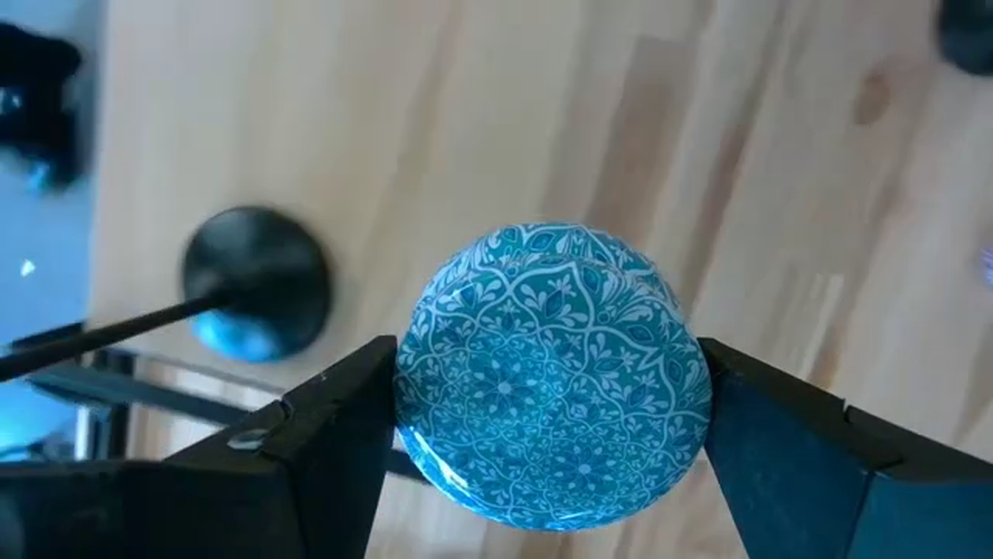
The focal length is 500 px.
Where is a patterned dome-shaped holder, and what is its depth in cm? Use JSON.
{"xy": [553, 379], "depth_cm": 9.2}
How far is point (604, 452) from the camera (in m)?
0.095
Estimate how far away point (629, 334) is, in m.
0.088
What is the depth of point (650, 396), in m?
0.091
